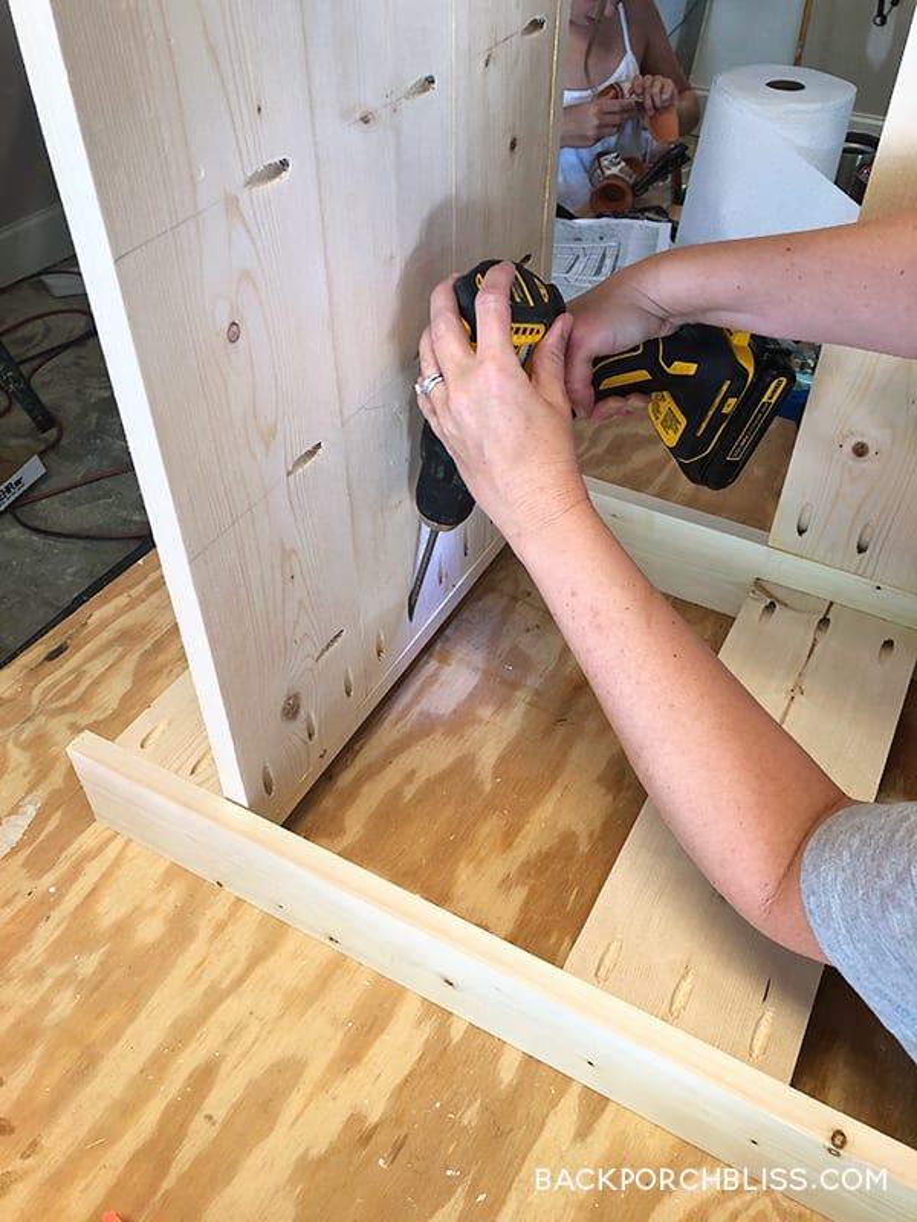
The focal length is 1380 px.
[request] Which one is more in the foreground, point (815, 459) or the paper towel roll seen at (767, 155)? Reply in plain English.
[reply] Checking point (815, 459) against the paper towel roll seen at (767, 155), the one with less depth is point (815, 459).
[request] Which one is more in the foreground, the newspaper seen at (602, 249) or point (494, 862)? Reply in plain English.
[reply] Checking the newspaper seen at (602, 249) against point (494, 862), the one with less depth is point (494, 862).
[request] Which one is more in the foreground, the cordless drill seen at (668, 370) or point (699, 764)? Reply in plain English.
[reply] Checking the cordless drill seen at (668, 370) against point (699, 764), the one with less depth is point (699, 764).
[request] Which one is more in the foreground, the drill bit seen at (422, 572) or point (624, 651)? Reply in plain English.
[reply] Checking the drill bit seen at (422, 572) against point (624, 651), the one with less depth is point (624, 651).
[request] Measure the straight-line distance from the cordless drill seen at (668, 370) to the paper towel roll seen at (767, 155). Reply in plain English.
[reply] The estimated distance from the paper towel roll seen at (767, 155) to the cordless drill seen at (668, 370) is 40.1 centimeters.
